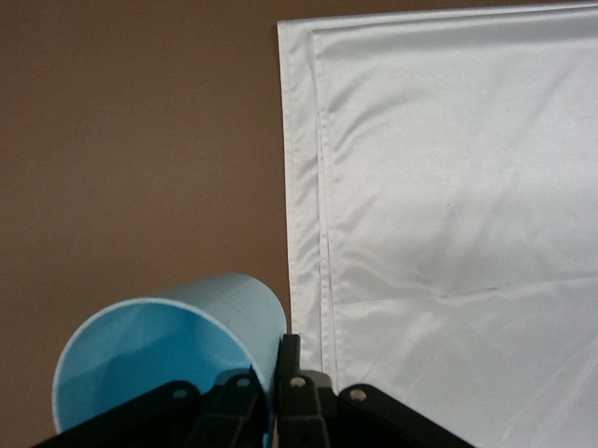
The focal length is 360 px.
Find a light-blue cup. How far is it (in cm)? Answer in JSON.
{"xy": [192, 331], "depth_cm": 20.3}
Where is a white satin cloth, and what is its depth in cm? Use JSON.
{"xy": [441, 128], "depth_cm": 46.9}
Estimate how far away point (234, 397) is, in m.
0.11
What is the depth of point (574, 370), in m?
0.50
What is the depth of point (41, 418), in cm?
52.3
